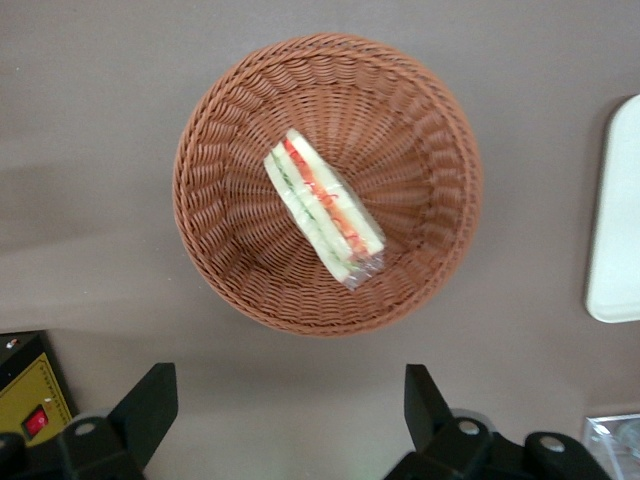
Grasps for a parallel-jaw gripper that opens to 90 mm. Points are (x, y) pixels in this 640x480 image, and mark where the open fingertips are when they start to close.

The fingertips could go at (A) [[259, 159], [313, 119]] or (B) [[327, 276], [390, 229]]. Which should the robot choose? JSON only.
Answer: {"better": "B", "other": "slips"}

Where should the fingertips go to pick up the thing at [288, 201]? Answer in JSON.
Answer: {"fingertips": [[295, 253], [379, 201]]}

